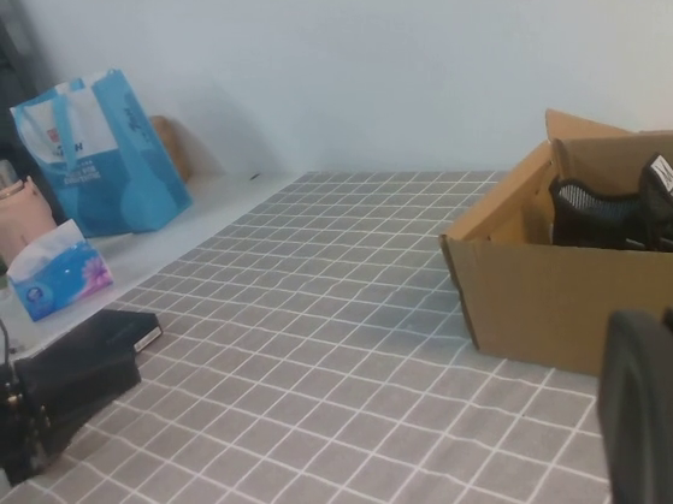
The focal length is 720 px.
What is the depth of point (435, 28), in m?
1.011
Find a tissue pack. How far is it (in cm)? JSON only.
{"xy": [55, 276], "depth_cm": 109.1}
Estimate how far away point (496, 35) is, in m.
0.957
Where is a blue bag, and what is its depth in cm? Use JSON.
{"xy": [102, 149], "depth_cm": 126.4}
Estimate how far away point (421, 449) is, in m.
0.580
